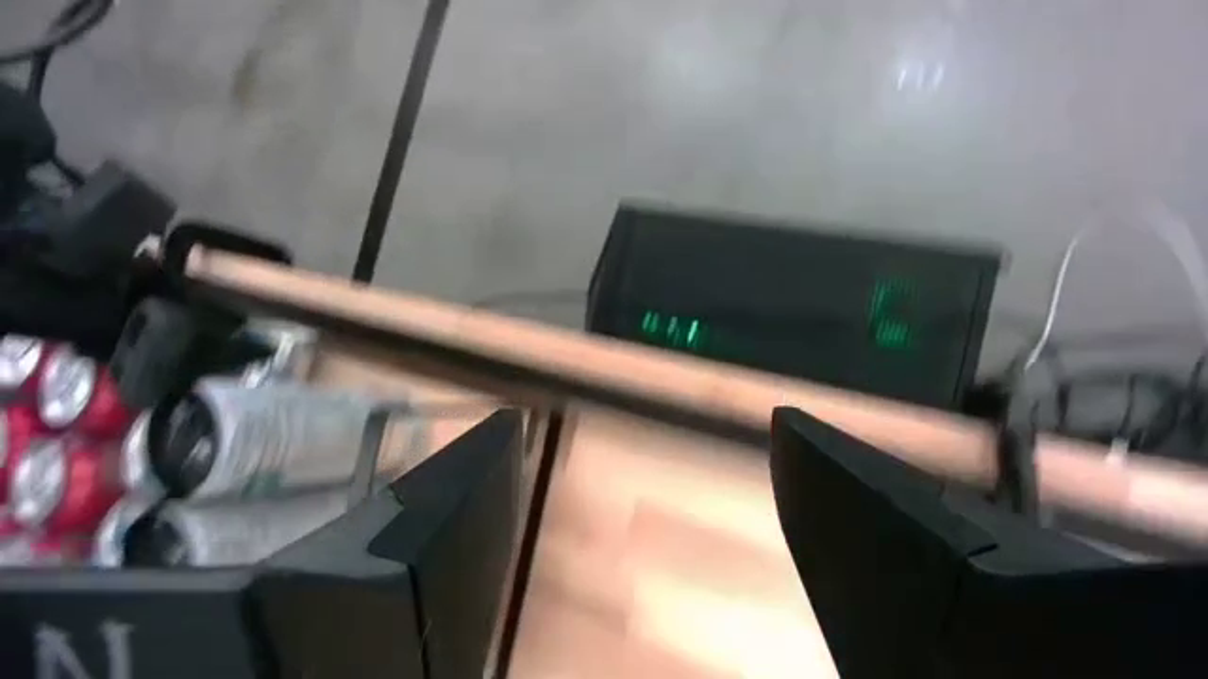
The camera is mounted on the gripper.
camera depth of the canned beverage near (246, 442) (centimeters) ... 29.9
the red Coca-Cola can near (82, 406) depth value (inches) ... 15.6
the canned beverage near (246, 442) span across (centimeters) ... 5.6
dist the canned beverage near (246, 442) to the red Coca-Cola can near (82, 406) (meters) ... 0.191
